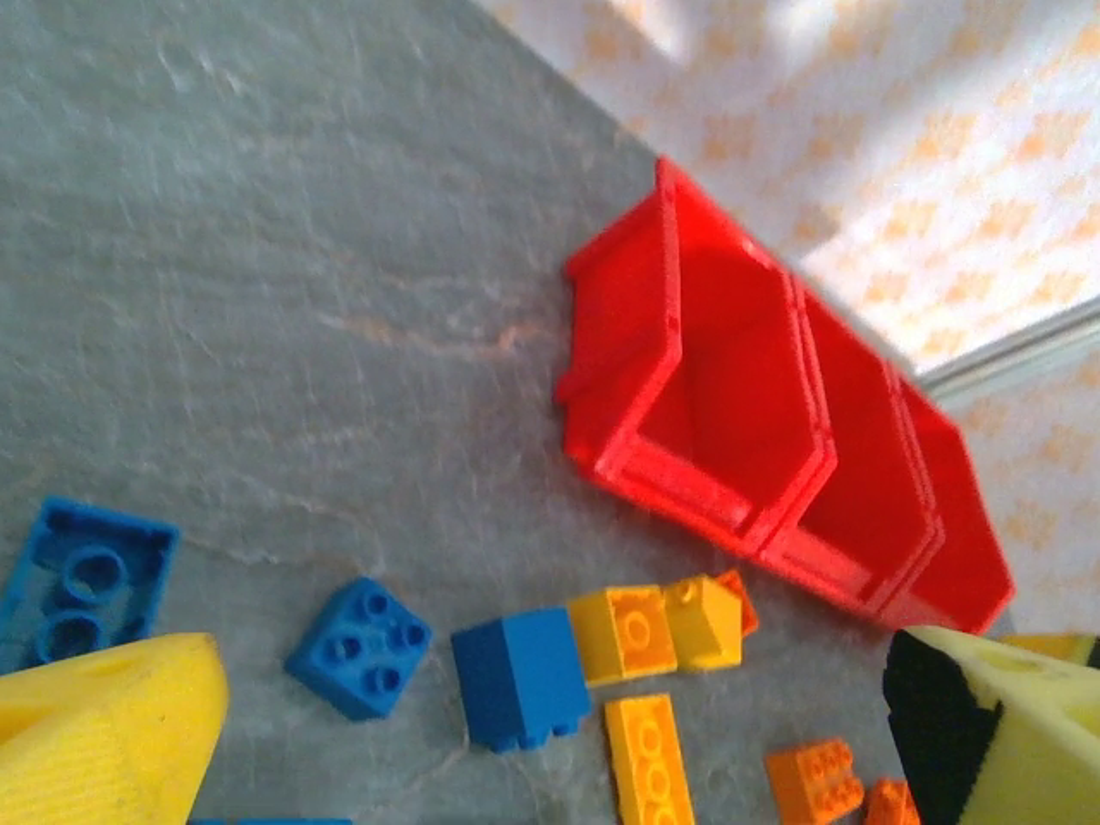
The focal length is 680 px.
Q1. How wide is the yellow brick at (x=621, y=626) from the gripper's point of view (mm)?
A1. 37 mm

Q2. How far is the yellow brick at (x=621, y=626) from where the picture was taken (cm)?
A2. 26 cm

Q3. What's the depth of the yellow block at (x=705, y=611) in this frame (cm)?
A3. 30 cm

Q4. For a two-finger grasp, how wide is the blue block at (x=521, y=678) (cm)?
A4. 4 cm

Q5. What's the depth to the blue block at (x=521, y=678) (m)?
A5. 0.23 m

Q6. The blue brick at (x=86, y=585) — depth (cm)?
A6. 17 cm

